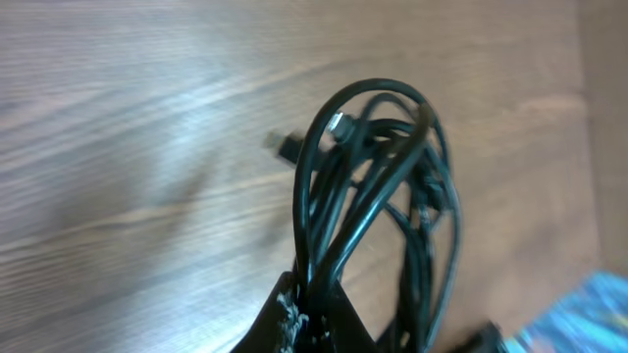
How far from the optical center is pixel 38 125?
28.5cm

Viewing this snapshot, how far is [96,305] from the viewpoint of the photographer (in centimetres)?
30.8

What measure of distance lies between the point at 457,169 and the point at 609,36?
47.1 centimetres

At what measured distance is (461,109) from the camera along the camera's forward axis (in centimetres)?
52.2

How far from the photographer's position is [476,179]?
544mm

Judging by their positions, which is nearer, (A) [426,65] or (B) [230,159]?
(B) [230,159]

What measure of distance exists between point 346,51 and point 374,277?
31.6 cm

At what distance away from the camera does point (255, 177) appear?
0.374 m

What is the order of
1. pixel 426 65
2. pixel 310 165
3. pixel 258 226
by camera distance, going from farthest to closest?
pixel 426 65 > pixel 258 226 > pixel 310 165

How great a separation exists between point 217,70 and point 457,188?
408mm

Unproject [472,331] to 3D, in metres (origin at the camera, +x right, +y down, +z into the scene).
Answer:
(0.275, 0.271, 0.552)

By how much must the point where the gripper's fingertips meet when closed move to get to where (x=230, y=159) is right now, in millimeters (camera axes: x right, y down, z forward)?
(-95, -54, 266)

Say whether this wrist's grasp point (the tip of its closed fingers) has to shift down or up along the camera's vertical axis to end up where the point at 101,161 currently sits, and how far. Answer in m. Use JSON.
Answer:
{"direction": "up", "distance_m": 0.049}

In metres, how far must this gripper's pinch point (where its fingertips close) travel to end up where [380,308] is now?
0.410

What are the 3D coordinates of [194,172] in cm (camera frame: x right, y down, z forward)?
(-13.0, -0.5, 34.5)

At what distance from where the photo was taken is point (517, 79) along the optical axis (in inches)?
23.09

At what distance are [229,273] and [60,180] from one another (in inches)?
7.42

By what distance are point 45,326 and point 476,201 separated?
23.29 inches

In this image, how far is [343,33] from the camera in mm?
420

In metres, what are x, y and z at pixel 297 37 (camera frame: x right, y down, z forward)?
(-0.021, -0.172, 0.392)

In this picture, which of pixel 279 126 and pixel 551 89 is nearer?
pixel 279 126

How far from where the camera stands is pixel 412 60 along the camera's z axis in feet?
1.551

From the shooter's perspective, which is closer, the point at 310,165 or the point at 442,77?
the point at 310,165

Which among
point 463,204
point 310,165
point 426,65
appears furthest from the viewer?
point 463,204

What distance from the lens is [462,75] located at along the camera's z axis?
0.521 metres

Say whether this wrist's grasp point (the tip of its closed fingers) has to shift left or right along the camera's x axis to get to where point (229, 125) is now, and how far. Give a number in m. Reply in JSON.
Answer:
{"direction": "left", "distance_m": 0.096}

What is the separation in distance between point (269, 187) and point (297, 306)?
30.3 cm
